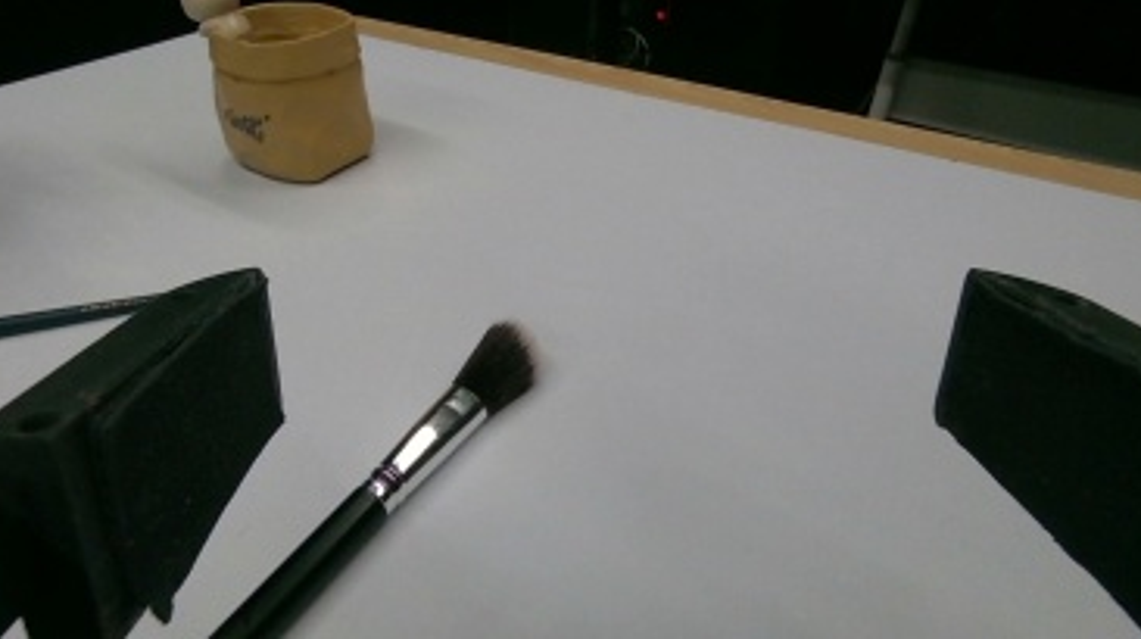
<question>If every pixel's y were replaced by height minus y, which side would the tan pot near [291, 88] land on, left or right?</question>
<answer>Left.</answer>
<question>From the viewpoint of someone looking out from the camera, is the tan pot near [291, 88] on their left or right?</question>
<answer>Left.</answer>
